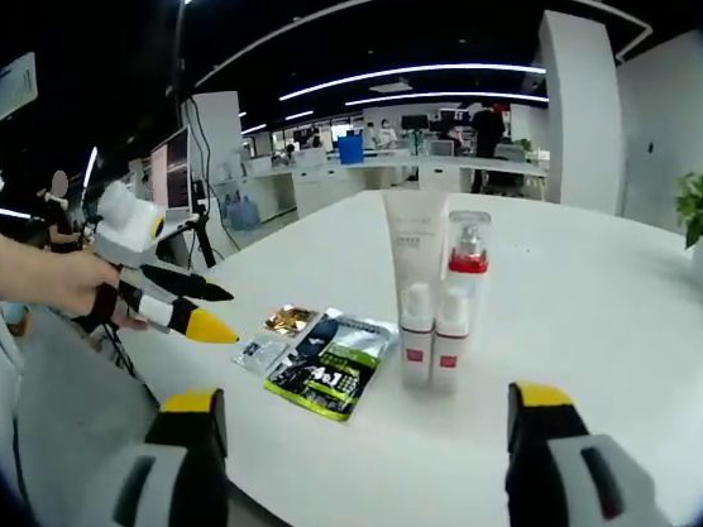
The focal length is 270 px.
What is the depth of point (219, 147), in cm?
360.4
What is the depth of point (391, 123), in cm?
517.1
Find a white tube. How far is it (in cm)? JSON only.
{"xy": [416, 212], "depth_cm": 22.5}
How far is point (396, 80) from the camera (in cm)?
446.3
